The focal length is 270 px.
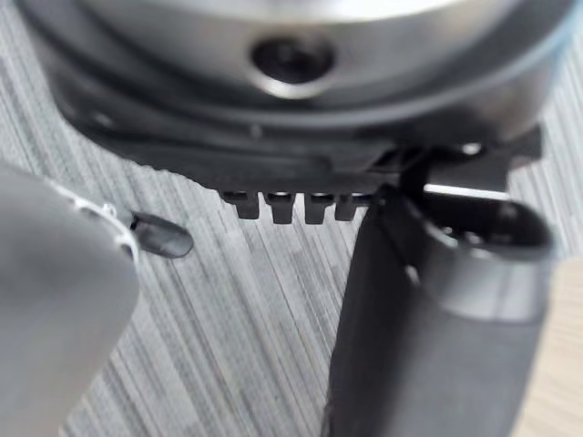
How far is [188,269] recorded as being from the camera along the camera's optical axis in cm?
57.3

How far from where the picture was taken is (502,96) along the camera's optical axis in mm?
41

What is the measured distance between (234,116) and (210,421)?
0.733 meters

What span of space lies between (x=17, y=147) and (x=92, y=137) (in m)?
0.635

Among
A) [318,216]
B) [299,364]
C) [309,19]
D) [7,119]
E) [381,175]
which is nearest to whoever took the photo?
[309,19]

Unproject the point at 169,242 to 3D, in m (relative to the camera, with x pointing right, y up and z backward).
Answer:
(-0.263, -0.017, -0.531)

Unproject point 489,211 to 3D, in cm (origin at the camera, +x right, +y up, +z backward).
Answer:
(3.1, 0.4, -4.5)

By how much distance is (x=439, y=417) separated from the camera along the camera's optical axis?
4.3cm

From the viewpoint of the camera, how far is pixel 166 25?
0.119 feet

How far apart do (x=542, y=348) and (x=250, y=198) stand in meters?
0.898

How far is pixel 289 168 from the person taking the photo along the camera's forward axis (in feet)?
0.205

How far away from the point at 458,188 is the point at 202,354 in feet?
2.149

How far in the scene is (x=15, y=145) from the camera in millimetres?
467

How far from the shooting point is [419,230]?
4.4cm

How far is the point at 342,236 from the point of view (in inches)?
27.47

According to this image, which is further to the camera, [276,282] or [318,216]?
[276,282]

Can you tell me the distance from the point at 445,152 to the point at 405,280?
24mm

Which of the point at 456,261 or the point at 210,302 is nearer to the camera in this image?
the point at 456,261

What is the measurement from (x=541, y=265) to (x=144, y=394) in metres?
0.708

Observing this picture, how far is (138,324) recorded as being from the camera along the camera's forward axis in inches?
21.52

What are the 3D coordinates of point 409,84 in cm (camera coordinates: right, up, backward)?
(1.6, 2.2, -4.0)

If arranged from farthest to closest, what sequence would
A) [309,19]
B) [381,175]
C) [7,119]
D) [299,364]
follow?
[299,364]
[7,119]
[381,175]
[309,19]

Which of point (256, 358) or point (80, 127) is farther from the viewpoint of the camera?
point (256, 358)
